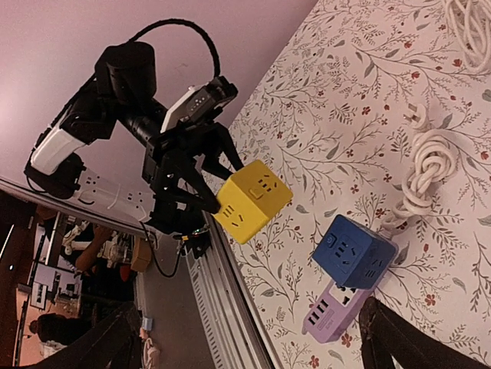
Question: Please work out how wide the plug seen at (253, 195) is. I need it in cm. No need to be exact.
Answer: ~8 cm.

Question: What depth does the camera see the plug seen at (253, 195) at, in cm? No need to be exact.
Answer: ~25 cm.

